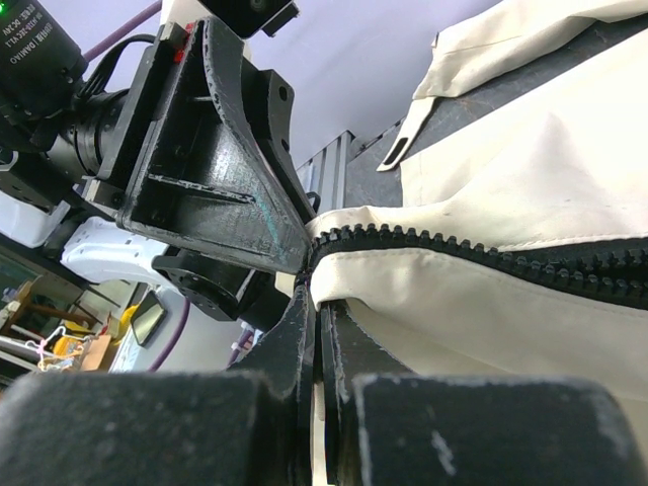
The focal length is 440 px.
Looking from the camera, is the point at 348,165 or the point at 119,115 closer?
the point at 119,115

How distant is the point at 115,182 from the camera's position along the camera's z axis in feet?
0.62

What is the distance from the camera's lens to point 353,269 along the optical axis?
0.13 m

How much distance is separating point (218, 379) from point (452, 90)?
0.48m

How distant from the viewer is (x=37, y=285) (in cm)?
432.7

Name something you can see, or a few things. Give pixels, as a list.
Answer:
- zipper teeth (557,267)

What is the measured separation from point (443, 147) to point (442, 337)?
296mm

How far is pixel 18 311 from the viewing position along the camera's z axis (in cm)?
421.0

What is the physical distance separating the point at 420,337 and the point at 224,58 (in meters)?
0.14

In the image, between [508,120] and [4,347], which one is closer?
[508,120]

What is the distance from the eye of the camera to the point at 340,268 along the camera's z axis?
131 mm

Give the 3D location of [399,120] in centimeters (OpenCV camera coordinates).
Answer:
(9.9, -16.1, 57.8)

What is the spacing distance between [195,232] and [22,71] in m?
0.13

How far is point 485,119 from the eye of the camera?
1.250 ft

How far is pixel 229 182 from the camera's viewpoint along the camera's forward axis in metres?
0.18

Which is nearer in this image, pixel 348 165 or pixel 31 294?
pixel 348 165

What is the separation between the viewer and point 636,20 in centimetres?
32.6

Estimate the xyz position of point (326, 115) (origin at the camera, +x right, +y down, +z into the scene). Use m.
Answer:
(0.004, -0.183, 0.632)
